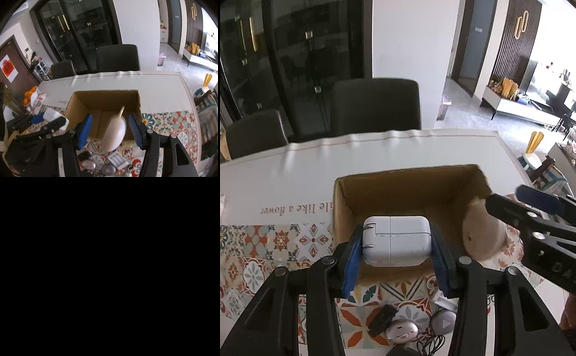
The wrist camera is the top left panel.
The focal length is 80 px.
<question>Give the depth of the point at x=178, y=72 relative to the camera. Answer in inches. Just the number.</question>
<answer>17.4</answer>
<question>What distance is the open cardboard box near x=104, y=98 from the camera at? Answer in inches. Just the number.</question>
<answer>11.6</answer>
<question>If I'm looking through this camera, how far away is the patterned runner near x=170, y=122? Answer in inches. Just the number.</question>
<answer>11.3</answer>
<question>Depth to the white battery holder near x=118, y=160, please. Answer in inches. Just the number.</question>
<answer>9.6</answer>
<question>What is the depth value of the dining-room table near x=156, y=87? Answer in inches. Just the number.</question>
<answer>16.3</answer>
